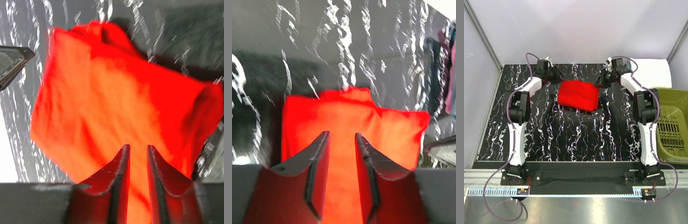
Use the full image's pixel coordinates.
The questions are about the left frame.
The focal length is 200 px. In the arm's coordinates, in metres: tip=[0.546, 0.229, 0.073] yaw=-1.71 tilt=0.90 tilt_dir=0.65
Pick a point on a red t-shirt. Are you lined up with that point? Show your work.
Red t-shirt: at (123, 111)
Where the gripper would land if lowered straight down: (159, 138)
Error right in the image ≈ -0.043 m
Error up in the image ≈ 0.018 m
Image right, in the arm's axes = (cos(yaw), sin(yaw)) = (cos(-1.71), sin(-1.71)) = (-0.139, -0.990)
Image up, in the arm's axes = (-sin(yaw), cos(yaw)) = (0.990, -0.139)
Move = error right × image right + error up × image up = -0.043 × (-0.139, -0.990) + 0.018 × (0.990, -0.139) = (0.024, 0.040) m
Target = tip + move = (0.546, 0.229) + (0.024, 0.040) = (0.570, 0.269) m
Length of the move = √(0.024² + 0.040²) = 0.047 m
Lined up (within 0.02 m)? 0.047 ≥ 0.02, so no
